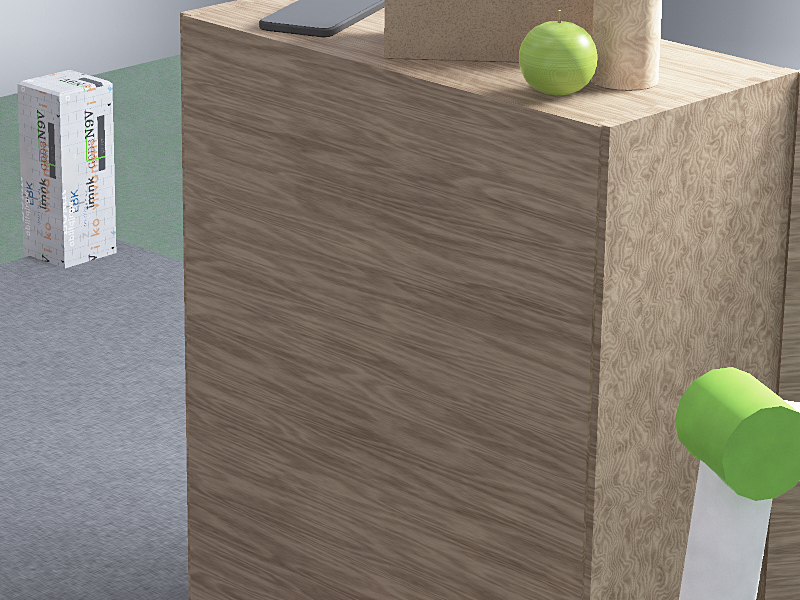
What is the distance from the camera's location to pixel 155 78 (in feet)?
25.917

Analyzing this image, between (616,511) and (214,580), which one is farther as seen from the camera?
(214,580)

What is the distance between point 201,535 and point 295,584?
131mm

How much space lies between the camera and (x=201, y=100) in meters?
2.405

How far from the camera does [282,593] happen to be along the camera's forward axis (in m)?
2.492

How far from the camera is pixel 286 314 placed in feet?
7.850

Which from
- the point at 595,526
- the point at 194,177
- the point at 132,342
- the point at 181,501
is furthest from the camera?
the point at 132,342

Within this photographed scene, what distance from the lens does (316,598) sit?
8.065ft

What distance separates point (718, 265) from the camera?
2225mm

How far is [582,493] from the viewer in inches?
85.95

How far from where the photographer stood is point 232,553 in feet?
8.304

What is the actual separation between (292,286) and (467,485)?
251 millimetres

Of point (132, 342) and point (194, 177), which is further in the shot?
point (132, 342)

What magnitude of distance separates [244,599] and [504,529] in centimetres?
37.5

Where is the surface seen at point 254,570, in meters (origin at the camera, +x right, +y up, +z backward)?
(-0.138, -0.256, -2.514)

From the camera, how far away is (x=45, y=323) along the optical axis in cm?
348.6

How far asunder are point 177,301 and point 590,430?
1.483 metres

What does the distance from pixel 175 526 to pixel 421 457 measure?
65.4 cm

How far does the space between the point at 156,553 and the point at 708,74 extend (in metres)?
0.921

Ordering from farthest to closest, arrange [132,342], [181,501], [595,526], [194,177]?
[132,342] → [181,501] → [194,177] → [595,526]

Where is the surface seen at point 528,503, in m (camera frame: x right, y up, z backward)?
(0.108, -0.171, -2.231)

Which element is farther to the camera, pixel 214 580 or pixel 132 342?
pixel 132 342

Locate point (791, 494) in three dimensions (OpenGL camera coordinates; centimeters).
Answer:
(34.9, -17.3, -236.9)
